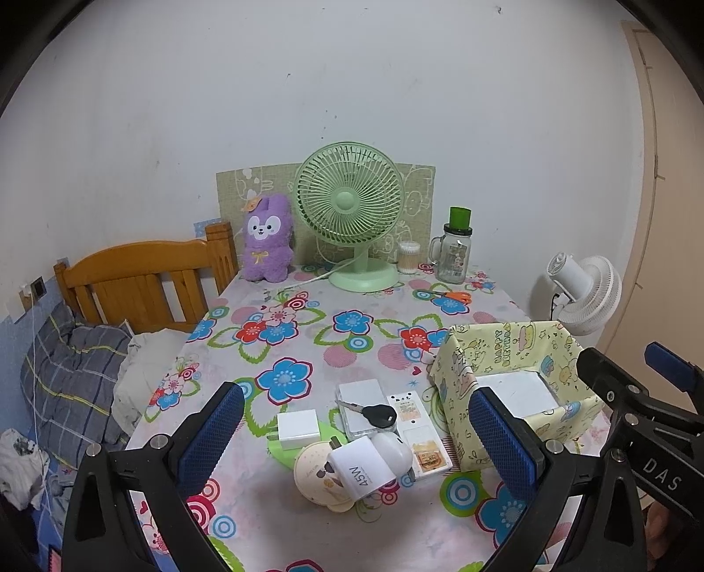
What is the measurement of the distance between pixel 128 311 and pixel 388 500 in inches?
40.50

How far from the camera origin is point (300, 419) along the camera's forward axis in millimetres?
281

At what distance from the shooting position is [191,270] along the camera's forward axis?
70.5 centimetres

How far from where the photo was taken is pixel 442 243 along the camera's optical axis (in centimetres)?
62.7

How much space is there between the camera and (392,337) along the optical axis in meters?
0.465

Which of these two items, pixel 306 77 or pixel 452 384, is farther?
pixel 306 77

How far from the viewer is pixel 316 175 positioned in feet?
1.517

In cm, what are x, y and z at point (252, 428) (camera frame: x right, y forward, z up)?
(-12.8, 30.0, -15.3)

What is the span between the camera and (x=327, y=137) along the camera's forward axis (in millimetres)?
591

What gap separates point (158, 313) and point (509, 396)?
1019 millimetres

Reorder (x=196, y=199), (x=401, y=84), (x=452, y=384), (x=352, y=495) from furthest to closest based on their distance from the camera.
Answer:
(x=196, y=199)
(x=401, y=84)
(x=452, y=384)
(x=352, y=495)

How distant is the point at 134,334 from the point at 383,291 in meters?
0.946

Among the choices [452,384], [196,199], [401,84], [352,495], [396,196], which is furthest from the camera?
[196,199]

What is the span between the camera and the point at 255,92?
50.2 centimetres

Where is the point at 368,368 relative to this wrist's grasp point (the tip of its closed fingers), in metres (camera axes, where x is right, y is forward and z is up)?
(0.021, 0.270, -0.057)

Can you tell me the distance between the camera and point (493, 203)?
0.691 m

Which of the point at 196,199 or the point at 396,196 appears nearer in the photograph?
the point at 396,196

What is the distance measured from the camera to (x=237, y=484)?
0.230 meters

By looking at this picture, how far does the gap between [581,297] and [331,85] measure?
0.952 meters

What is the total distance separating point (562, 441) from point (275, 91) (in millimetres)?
901

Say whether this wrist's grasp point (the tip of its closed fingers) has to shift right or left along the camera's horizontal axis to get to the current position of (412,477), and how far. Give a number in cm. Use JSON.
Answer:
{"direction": "right", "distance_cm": 6.0}

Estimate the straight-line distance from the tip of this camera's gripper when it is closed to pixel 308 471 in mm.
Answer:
175

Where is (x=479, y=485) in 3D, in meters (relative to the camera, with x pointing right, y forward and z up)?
(0.137, 0.227, -0.195)

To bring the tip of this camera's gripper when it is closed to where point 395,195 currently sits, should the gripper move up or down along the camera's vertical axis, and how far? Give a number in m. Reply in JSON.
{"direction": "up", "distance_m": 0.247}

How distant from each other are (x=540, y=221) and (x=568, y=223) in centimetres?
15.0

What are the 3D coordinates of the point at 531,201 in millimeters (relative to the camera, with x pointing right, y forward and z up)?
(565, 684, 340)

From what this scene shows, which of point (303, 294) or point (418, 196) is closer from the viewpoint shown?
point (303, 294)
